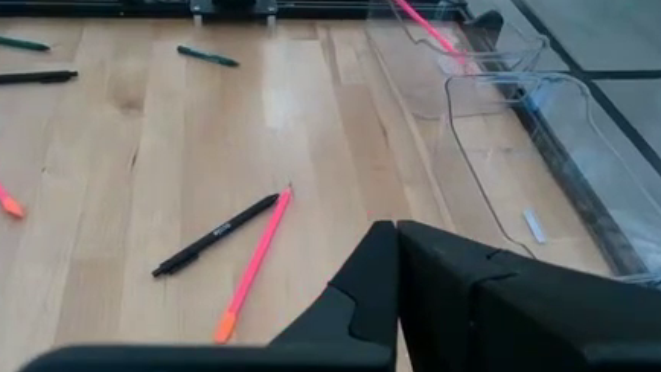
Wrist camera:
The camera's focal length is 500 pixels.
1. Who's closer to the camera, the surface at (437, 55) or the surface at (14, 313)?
The surface at (14, 313).
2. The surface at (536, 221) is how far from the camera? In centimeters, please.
Around 54.1 centimeters.
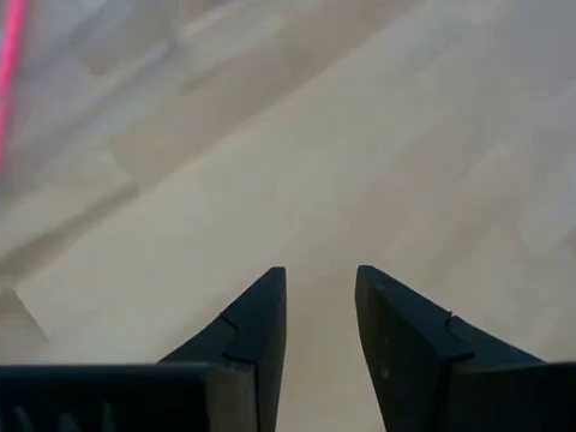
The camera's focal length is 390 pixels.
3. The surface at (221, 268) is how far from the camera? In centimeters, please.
Around 28.4 centimeters.
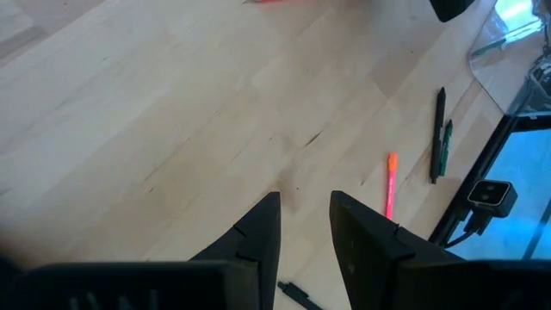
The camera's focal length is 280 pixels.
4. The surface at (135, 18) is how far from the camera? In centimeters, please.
Around 26.6 centimeters.
